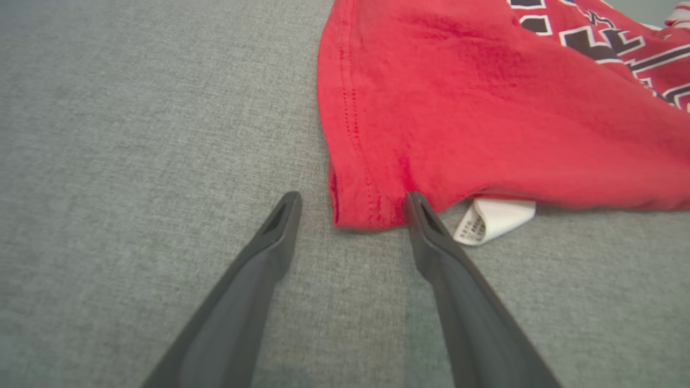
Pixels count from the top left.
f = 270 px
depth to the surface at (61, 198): 0.091 meters.
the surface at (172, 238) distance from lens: 0.091 meters.
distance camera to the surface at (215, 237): 0.093 meters.
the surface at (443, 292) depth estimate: 0.071 meters.
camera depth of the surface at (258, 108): 0.122 meters.
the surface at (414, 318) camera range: 0.089 meters.
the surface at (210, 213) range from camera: 0.096 meters.
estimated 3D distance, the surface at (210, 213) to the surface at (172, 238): 0.015 meters.
